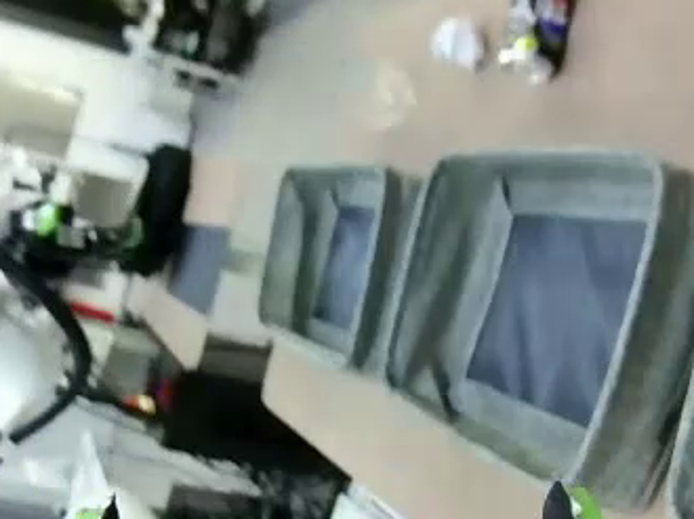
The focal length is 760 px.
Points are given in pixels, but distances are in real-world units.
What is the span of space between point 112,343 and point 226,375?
449mm

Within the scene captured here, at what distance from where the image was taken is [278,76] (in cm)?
441.4

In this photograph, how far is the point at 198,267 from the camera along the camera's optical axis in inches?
83.75

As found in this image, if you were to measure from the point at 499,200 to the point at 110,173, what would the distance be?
5.513 metres

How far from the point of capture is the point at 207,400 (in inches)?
78.50

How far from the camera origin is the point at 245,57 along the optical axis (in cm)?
514.7

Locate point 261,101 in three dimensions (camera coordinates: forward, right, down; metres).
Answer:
(4.658, -0.510, -0.971)

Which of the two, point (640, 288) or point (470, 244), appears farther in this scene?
point (470, 244)

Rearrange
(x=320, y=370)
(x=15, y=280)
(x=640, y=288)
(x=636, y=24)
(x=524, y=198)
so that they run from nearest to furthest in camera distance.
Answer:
(x=640, y=288), (x=636, y=24), (x=524, y=198), (x=15, y=280), (x=320, y=370)

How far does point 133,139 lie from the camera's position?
5.890 metres

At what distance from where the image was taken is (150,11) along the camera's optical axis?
4875mm

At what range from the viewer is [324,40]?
388.1cm

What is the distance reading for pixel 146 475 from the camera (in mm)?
2943

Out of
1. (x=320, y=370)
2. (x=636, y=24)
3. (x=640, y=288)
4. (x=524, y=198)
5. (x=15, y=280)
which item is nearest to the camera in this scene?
(x=640, y=288)

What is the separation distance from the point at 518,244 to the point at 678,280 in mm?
236

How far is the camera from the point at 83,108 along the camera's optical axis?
568.7 centimetres

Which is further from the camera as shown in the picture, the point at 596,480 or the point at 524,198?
the point at 524,198

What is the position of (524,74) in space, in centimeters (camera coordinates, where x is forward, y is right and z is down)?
(72.6, 17.4, -18.0)

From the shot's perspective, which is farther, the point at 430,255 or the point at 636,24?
the point at 430,255

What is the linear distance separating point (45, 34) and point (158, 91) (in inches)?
40.35

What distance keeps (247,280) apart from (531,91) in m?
1.790

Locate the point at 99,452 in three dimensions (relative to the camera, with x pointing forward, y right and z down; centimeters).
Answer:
(272.4, -92.0, 72.2)

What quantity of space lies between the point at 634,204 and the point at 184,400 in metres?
1.602
